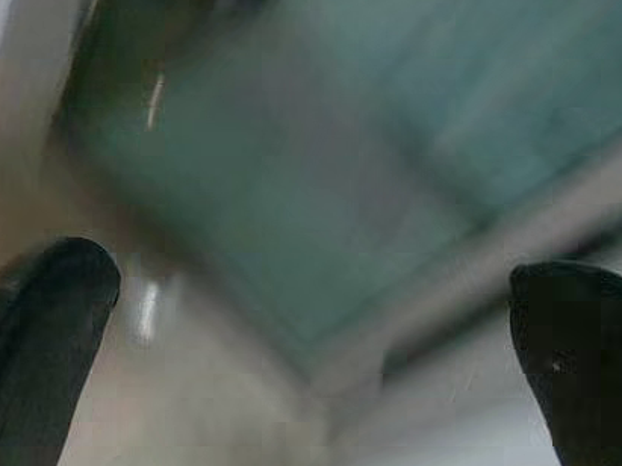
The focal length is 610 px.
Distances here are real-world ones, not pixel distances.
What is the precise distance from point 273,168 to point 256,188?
43 mm

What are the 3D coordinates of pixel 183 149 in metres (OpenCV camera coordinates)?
(-0.202, -0.133, 0.953)

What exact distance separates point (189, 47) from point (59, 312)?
0.876m

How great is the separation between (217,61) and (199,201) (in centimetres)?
22.9

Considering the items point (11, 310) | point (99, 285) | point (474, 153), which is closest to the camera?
point (11, 310)

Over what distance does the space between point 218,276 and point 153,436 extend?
0.279 m

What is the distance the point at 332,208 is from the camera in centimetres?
86.8

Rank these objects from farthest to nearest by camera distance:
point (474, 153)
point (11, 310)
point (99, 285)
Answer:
point (474, 153) > point (99, 285) > point (11, 310)

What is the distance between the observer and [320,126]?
33.14 inches

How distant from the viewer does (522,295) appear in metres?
0.101

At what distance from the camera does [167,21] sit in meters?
0.895

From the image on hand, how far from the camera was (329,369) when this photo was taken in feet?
3.107

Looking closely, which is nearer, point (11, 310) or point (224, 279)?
point (11, 310)

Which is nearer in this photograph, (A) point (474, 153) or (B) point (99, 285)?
(B) point (99, 285)

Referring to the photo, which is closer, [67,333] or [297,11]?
[67,333]

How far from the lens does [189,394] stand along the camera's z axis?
0.933 m

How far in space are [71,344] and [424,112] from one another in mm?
746

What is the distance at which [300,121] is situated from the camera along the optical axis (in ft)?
2.795

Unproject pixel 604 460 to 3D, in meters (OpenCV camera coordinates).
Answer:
(0.038, 0.029, 0.082)

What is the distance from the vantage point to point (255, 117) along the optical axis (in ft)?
2.890

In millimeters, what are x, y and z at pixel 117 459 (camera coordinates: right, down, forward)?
(-263, 308, 815)

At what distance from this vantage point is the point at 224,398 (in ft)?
3.171

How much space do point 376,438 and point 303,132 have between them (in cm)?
42.4
